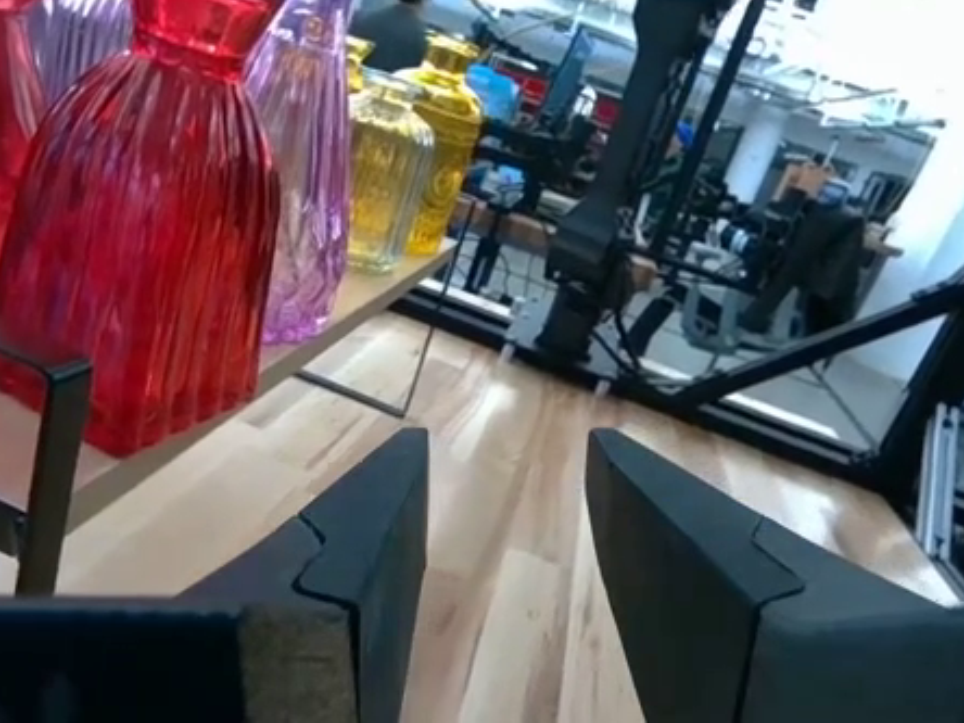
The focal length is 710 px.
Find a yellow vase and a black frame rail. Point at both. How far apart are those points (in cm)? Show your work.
Yellow vase: at (452, 111), depth ≈ 40.4 cm
Black frame rail: at (22, 530), depth ≈ 14.0 cm
Difference across the image ≈ 18.9 cm
Depth difference = 40.4 - 14.0 = 26.4 cm
Total distance = √(difference across the image² + depth difference²) = √(18.9² + 26.4²) = 32.5 cm
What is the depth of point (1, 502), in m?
0.140
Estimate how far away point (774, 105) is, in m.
4.336
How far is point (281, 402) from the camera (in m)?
0.519
